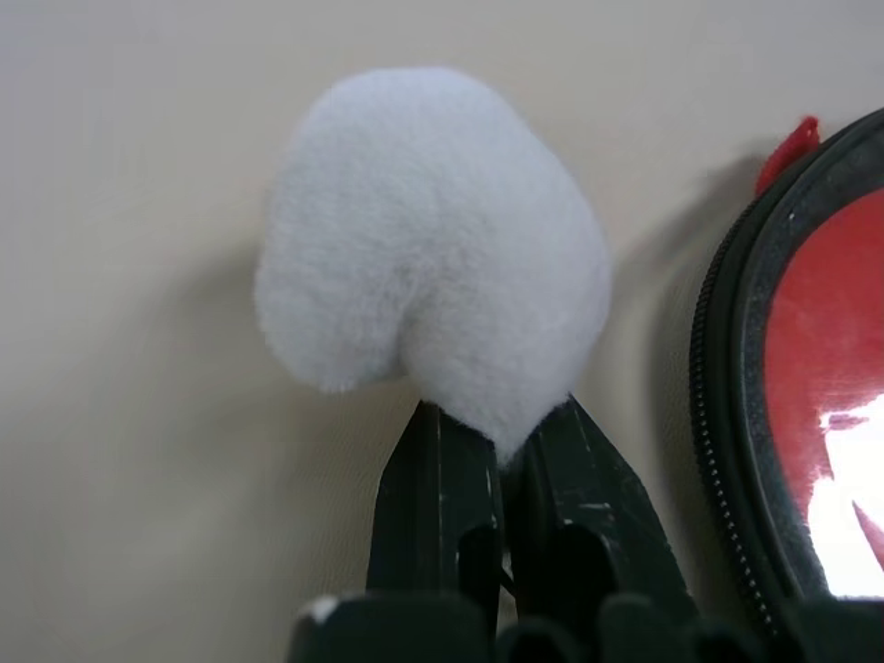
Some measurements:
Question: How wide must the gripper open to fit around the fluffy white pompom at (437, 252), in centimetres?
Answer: Close to 4.7 cm.

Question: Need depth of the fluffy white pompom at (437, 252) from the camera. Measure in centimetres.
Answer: Roughly 6.7 cm from the viewpoint.

